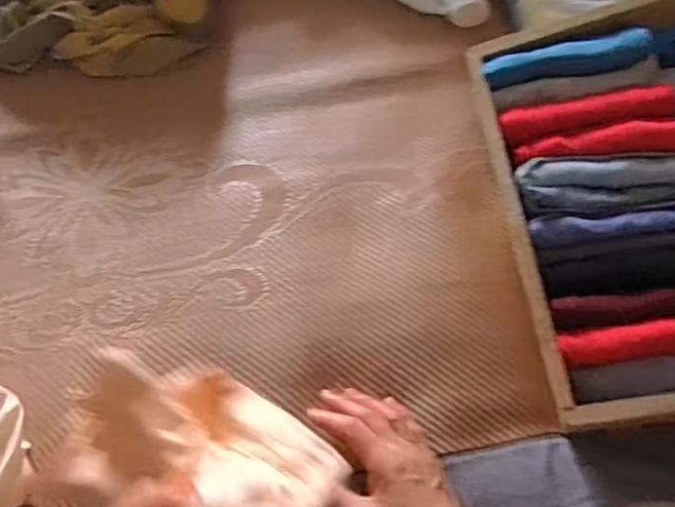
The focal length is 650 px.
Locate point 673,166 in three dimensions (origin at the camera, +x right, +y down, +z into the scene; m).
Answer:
(0.281, -0.075, 0.572)

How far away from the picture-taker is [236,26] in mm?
788

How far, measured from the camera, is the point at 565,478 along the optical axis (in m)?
0.55

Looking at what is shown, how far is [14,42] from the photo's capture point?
29.24 inches

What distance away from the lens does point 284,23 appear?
0.80 meters

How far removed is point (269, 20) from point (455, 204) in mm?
342

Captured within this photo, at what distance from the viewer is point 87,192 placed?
2.260 ft

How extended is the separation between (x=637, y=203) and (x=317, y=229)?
290mm

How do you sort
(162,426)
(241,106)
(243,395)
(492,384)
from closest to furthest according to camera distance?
1. (162,426)
2. (243,395)
3. (492,384)
4. (241,106)

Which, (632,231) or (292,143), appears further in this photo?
(292,143)

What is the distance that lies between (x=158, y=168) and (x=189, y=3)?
211 millimetres

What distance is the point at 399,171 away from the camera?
0.70 meters

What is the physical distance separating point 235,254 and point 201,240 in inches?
1.60

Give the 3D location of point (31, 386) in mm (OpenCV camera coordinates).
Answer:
(-275, 119, 562)

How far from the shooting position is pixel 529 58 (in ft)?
2.09

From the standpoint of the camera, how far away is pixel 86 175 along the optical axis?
2.303 ft

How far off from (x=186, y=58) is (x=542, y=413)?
551mm

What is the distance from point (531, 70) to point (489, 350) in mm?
272

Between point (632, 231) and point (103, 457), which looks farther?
point (632, 231)

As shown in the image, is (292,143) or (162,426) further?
(292,143)

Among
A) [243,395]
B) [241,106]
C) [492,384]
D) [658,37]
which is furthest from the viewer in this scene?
[241,106]

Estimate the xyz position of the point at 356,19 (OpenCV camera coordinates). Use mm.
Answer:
(21, -297, 810)

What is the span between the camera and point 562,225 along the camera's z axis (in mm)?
592
